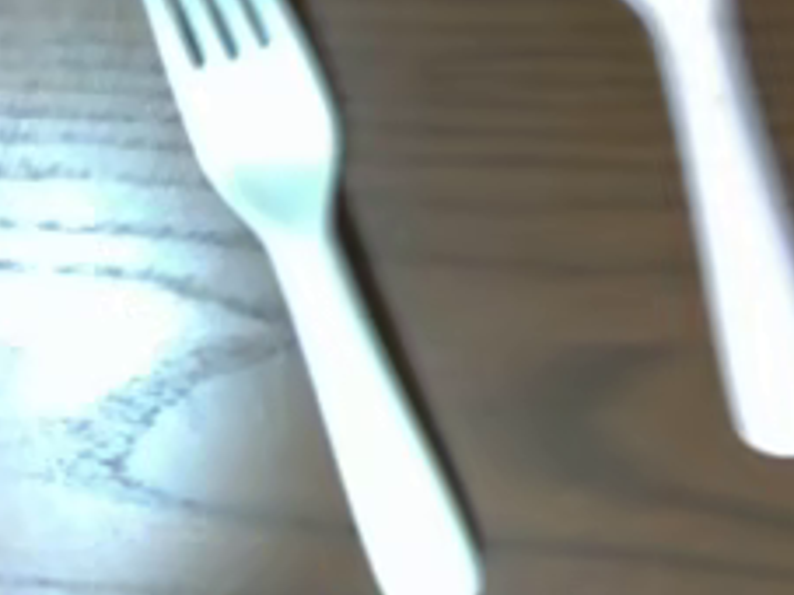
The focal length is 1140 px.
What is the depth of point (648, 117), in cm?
22.1
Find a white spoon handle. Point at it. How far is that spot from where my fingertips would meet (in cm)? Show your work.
Where the fingertips would meet: pixel (417, 577), depth ≈ 9.5 cm
White spoon handle: pixel (767, 316), depth ≈ 23.9 cm
Ahead = object depth - fingertip depth = 23.9 - 9.5 = 14.4 cm
Right of the fingertips ≈ 7.4 cm
Down from the fingertips ≈ -0.2 cm
Straight-line distance = √(ahead² + right² + down²) = √(14.4² + 7.4² + (-0.2)²) = 16.2 cm
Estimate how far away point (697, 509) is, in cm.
25.9
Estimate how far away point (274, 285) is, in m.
0.229
